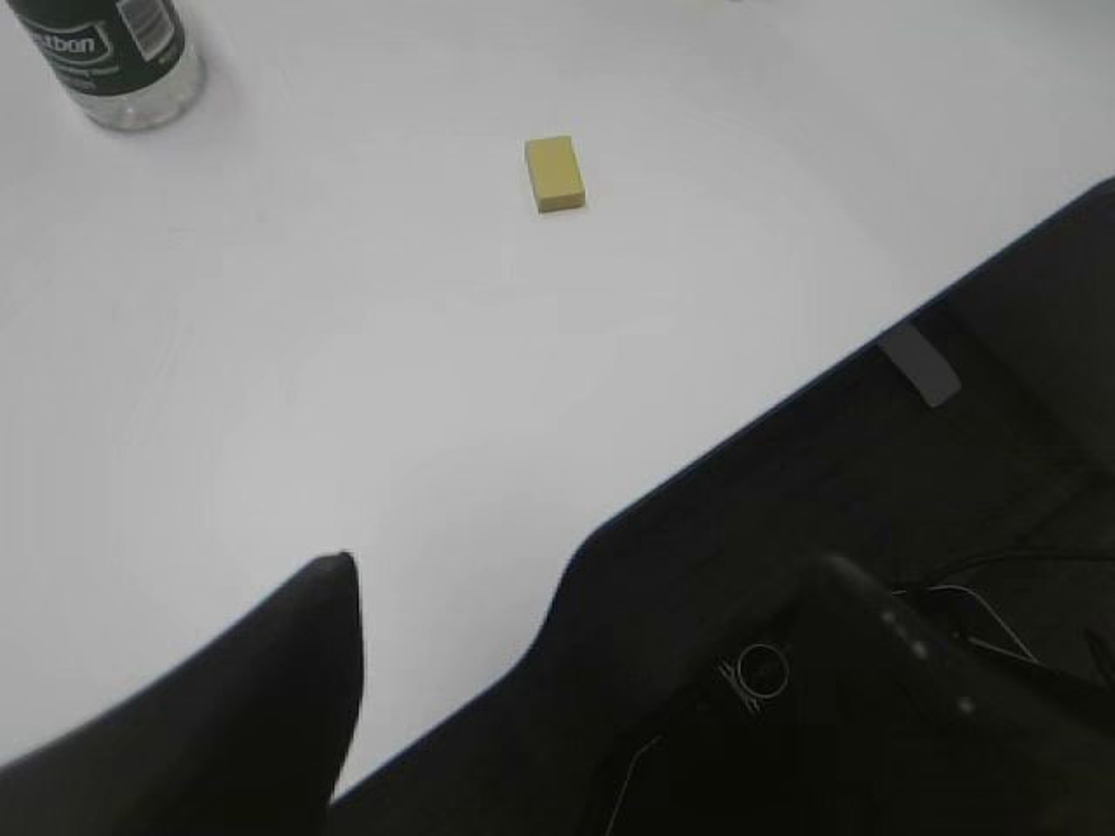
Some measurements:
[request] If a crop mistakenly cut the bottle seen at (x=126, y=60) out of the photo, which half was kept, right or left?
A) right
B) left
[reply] A)
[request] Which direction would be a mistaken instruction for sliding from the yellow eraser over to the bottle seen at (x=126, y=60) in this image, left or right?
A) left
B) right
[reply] B)
